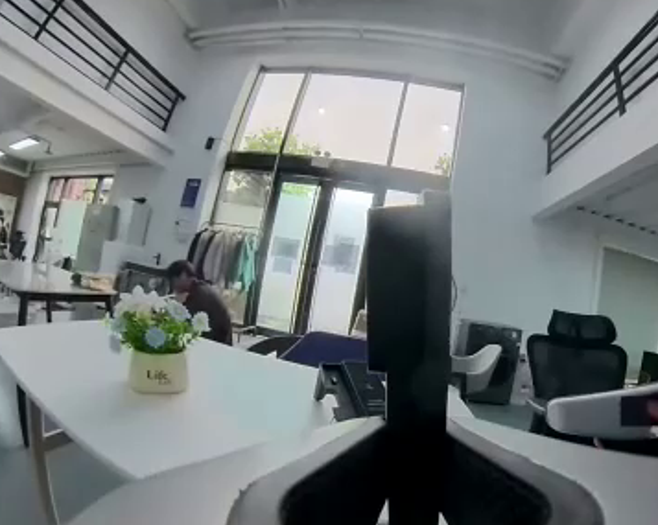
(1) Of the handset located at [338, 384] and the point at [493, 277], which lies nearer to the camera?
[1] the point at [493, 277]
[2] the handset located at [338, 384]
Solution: [2]
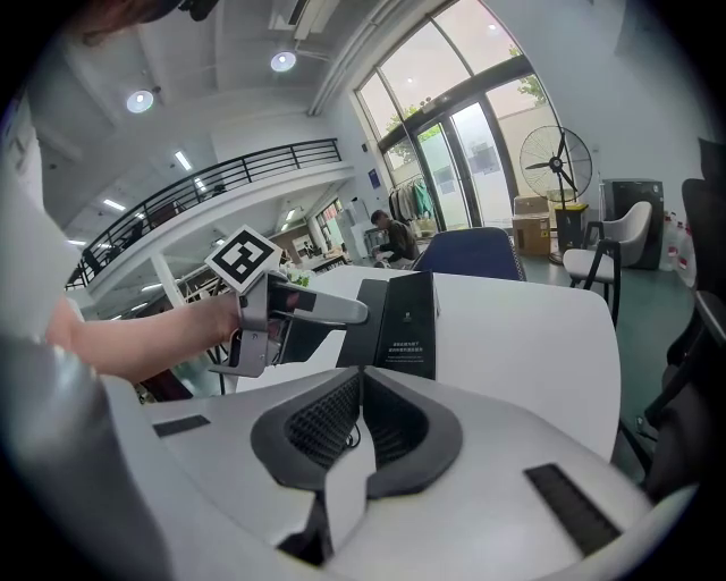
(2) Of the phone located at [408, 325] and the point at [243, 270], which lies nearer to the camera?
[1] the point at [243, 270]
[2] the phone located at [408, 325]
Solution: [1]
